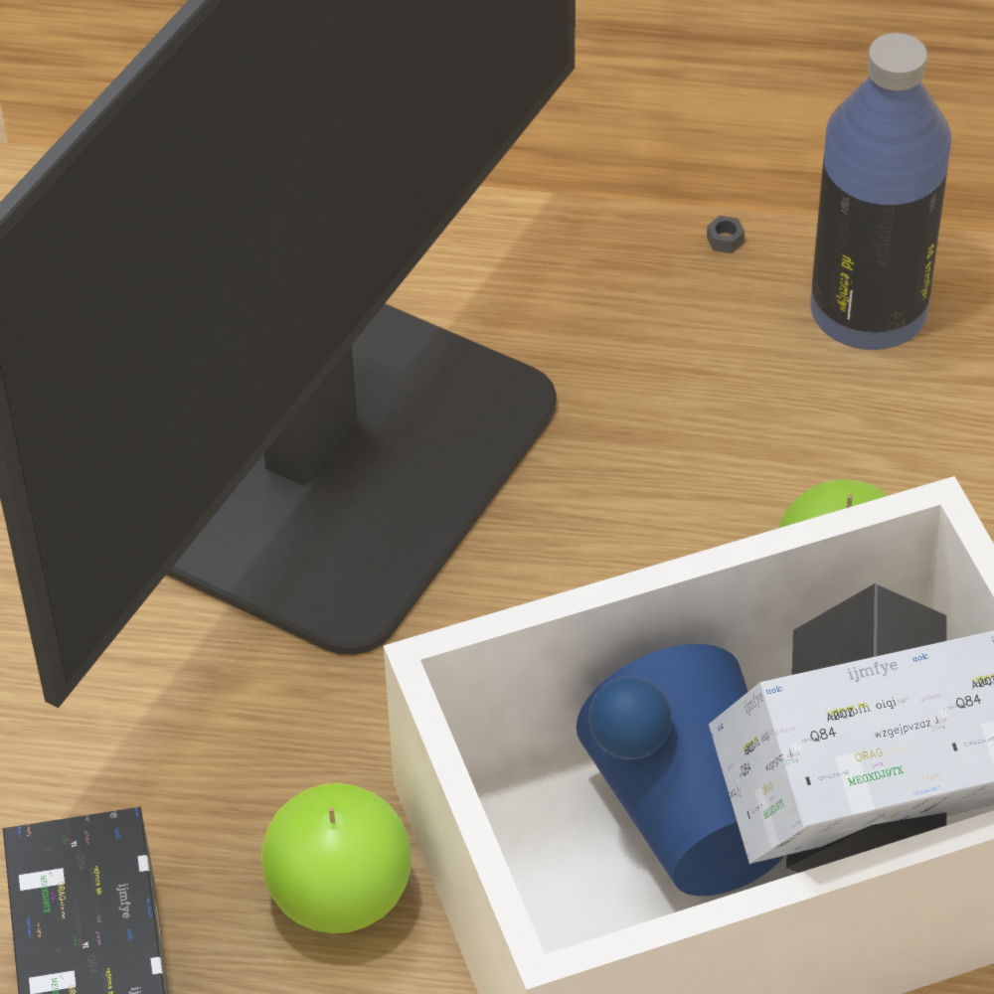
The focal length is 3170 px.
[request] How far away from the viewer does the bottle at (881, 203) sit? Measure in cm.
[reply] About 170 centimeters.
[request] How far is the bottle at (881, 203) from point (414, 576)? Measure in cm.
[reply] About 32 centimeters.
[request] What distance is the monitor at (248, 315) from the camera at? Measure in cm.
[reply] About 155 centimeters.
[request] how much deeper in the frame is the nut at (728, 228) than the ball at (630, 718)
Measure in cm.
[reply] About 35 centimeters.
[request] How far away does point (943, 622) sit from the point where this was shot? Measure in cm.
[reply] About 155 centimeters.
